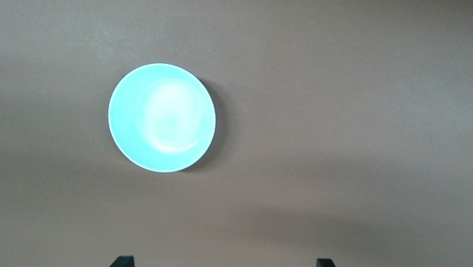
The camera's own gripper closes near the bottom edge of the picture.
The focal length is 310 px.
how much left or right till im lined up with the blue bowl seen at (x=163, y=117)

9.2 centimetres left.

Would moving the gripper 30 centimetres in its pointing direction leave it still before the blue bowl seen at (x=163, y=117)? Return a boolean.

False

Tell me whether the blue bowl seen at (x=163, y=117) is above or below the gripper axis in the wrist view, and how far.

7.6 centimetres up.

